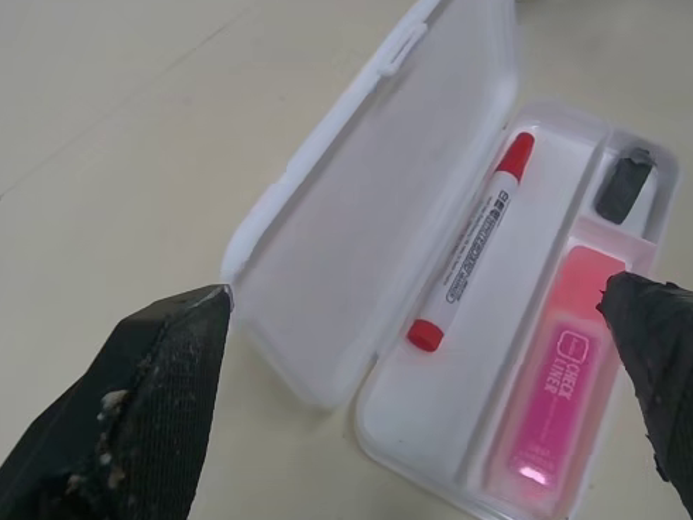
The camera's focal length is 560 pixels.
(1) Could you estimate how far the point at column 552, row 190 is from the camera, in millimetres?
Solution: ~265 millimetres
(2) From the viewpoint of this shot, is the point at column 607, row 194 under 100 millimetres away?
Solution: nope
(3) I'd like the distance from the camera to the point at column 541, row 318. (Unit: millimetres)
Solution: ~229 millimetres
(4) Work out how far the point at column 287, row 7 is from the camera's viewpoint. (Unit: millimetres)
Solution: ~346 millimetres
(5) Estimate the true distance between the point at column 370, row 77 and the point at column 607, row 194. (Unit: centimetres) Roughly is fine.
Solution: ~15 centimetres
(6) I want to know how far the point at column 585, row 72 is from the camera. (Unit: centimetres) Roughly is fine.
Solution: ~31 centimetres
